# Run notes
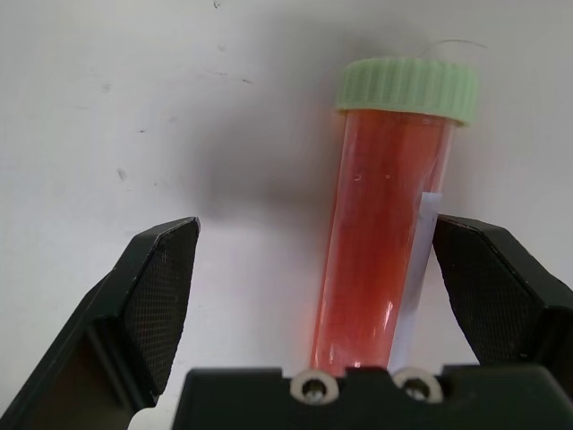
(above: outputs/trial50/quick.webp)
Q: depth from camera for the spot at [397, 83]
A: 8.1 cm
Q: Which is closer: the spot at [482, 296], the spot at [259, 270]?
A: the spot at [482, 296]
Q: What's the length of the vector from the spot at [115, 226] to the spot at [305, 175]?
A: 6.9 cm
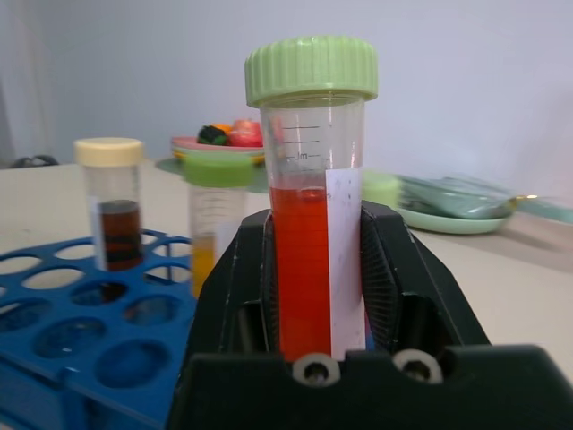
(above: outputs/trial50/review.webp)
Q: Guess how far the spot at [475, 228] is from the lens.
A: 41.9 cm
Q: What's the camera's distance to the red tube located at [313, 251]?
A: 8.4 cm
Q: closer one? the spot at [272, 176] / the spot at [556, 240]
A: the spot at [272, 176]
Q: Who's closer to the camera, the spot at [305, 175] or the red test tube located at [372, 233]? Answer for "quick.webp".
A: the red test tube located at [372, 233]
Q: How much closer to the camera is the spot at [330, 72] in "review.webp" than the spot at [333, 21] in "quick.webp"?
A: 2.8 cm
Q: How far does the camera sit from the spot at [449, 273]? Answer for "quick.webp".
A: 9.6 cm
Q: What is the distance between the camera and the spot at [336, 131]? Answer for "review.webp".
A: 8.1 cm
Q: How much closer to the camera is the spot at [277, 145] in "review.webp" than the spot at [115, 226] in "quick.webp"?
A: 3.9 cm
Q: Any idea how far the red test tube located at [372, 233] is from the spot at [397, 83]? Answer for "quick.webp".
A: 3.6 cm
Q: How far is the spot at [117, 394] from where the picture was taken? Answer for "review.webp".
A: 12.1 cm
